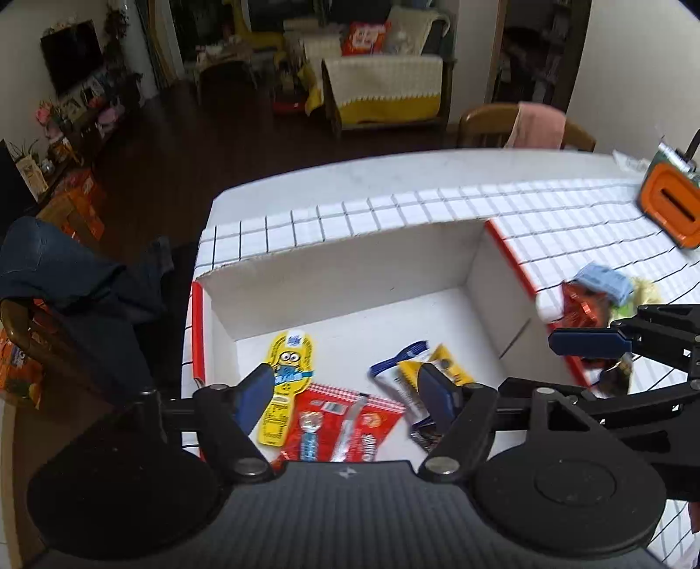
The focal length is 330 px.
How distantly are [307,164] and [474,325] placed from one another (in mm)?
1657

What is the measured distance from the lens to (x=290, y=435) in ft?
0.827

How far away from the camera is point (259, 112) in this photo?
229.6cm

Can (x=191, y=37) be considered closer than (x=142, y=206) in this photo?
No

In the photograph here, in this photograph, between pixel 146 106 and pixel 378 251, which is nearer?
pixel 378 251

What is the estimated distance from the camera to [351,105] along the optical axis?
167.4 cm

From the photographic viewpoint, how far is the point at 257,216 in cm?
45.4

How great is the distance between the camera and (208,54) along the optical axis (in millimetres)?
2299

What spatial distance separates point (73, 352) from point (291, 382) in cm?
58.0

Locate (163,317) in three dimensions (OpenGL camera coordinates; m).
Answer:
(-0.433, -0.059, -0.691)

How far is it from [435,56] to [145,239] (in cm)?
192.8

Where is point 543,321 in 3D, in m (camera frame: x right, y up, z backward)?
(0.157, -0.023, -0.229)

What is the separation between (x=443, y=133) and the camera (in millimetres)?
1924

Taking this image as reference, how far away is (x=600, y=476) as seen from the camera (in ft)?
0.143

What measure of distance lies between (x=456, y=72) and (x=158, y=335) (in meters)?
2.137

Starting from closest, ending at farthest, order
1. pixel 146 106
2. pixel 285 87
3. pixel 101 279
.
pixel 101 279, pixel 285 87, pixel 146 106

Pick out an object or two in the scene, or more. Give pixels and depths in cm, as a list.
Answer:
- box (350,267): 29.7 cm
- small blue-wrapped candy (309,440): 23.9 cm
- red pack (350,420): 25.6 cm
- yellow minion pack (287,377): 29.7 cm

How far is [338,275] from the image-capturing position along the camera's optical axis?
0.301 m
